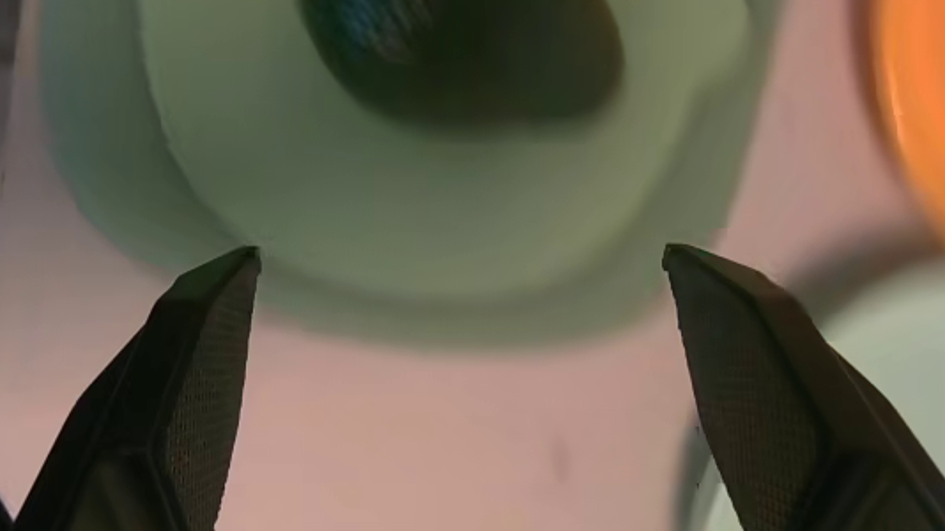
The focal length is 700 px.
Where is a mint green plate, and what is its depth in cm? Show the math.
Position in the image: (399, 236)
Edge pixels: (41, 75), (763, 75)
Apparent size = 763 - 41 = 722 px
True size ~ 21.5 cm
Depth = focal length * true size / apparent size = 700 * 21.5 / 722 = 20.8 cm
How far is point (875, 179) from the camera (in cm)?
23.8
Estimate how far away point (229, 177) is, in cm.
19.5
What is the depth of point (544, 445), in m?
0.228
